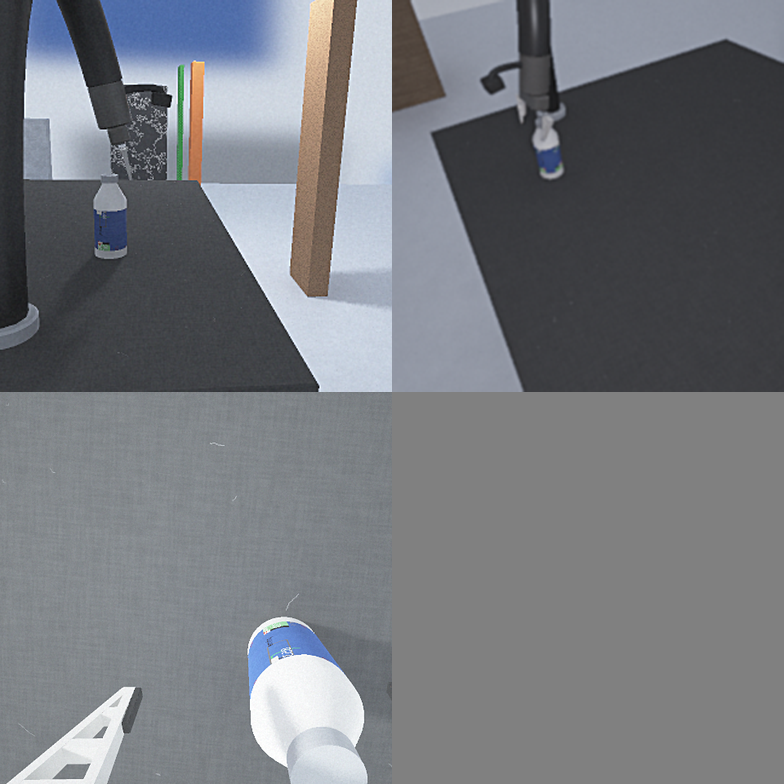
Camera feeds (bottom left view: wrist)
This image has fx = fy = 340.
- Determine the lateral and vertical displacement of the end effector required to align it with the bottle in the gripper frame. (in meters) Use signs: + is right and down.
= (0.021, 0.023)
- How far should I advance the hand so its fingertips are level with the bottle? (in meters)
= 0.017
